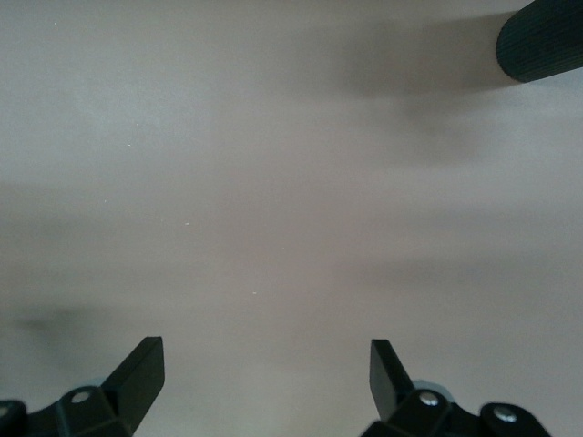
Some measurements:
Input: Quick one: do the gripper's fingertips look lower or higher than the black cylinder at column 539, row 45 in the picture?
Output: Lower.
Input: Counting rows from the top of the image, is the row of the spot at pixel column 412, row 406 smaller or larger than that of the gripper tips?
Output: Larger.
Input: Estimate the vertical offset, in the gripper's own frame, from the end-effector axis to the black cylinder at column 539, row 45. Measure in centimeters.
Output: 22.9 centimetres up.
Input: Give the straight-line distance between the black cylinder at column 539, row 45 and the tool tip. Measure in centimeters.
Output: 44.9 centimetres.
